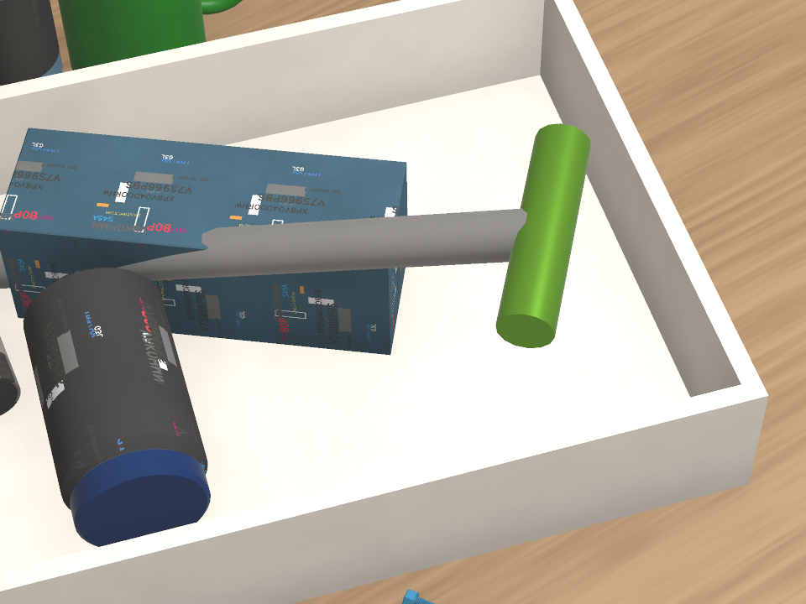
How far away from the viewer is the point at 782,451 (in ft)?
3.34

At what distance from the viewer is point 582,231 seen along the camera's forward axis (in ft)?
3.62

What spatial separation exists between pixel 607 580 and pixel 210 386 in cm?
22.5

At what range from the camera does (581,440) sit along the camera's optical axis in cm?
93.3

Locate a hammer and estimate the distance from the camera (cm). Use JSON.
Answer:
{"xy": [426, 242], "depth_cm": 95.9}

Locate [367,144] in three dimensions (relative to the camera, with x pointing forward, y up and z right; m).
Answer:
(1.143, 0.088, -0.020)

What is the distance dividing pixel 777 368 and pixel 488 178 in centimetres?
19.3

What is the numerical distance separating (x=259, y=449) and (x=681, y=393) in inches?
8.41

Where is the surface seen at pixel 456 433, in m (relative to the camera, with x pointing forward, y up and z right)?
(1.024, -0.065, 0.027)

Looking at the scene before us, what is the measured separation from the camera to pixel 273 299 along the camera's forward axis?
1028mm

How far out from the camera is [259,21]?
1.21 meters

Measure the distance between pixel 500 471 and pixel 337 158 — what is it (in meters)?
0.20

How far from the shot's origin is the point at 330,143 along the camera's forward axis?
1144 mm

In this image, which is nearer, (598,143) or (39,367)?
(39,367)

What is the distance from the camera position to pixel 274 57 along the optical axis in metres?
1.10

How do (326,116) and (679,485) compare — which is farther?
(326,116)

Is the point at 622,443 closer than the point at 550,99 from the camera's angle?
Yes

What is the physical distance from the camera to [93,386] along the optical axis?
37.77 inches
